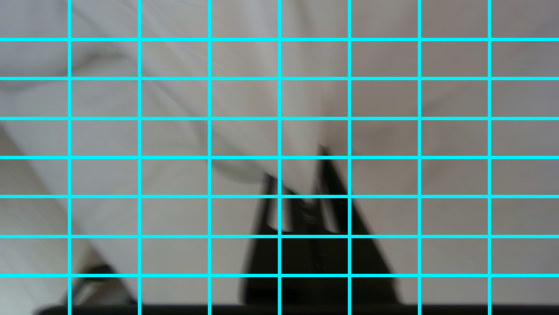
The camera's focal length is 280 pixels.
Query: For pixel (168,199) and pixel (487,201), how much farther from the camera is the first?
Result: around 0.050 m
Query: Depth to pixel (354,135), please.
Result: around 0.216 m
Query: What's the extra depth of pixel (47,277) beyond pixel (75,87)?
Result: around 0.686 m
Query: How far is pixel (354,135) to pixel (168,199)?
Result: around 0.163 m
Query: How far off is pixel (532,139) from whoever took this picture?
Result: around 0.193 m
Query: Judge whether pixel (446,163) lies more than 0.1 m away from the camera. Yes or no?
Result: yes
